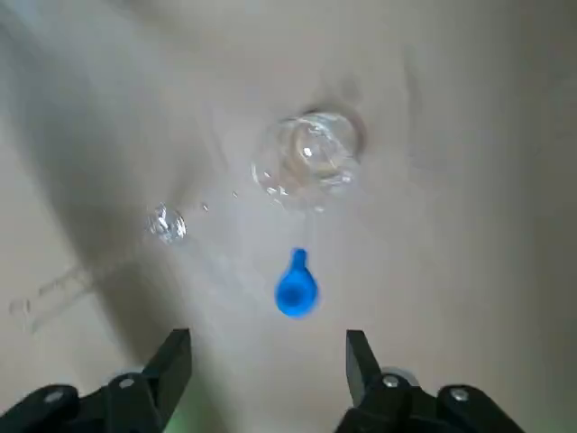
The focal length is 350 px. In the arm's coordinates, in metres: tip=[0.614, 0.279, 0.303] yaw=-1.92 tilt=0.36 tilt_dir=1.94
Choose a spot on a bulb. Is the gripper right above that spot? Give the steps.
Bulb: at (297, 289)
Where the gripper would land: (349, 182)
Error right in the image: about -0.010 m
Error up in the image: about -0.025 m
Image right, in the arm's axes = (cos(yaw), sin(yaw)) = (cos(-1.92), sin(-1.92)) = (-0.342, -0.940)
Image up, in the arm's axes = (-sin(yaw), cos(yaw)) = (0.940, -0.342)
Move = error right * image right + error up * image up = -0.010 * (-0.342, -0.940) + (-0.025) * (0.940, -0.342) = (-0.020, 0.018) m
Target = tip + move = (0.614, 0.279) + (-0.020, 0.018) = (0.594, 0.297) m
Length of the move = sqrt((-0.020)^2 + 0.018^2) = 0.027 m
Lined up (within 0.02 m)? 0.027 >= 0.02, so no
